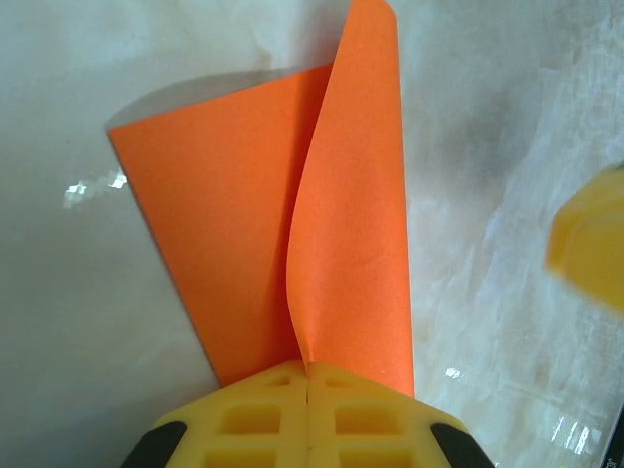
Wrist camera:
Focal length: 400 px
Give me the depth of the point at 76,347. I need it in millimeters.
64
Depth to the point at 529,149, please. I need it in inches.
6.9
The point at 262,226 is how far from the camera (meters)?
0.084
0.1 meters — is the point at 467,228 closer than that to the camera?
no
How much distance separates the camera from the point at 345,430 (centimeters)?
7.2
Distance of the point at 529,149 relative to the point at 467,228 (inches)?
2.4
